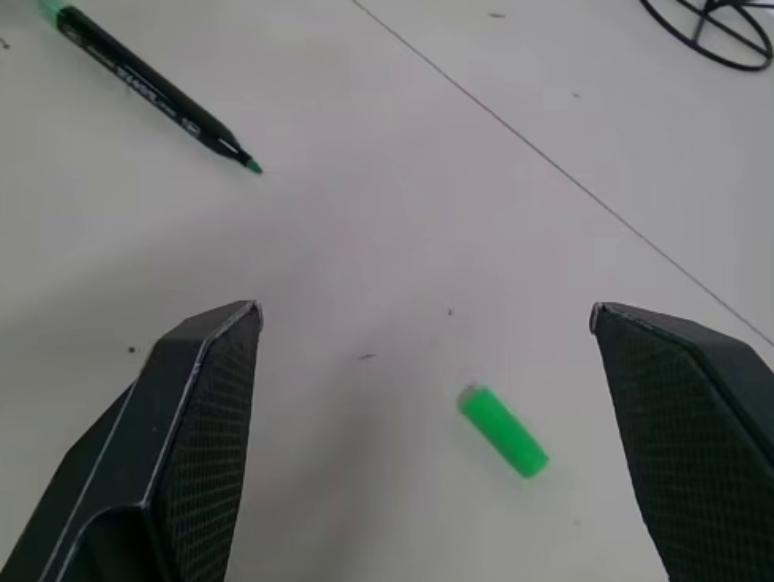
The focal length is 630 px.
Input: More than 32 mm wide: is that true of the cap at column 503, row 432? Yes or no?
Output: no
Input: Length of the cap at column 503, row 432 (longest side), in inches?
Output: 1.5 in
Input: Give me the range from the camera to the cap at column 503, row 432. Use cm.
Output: 21.9 cm
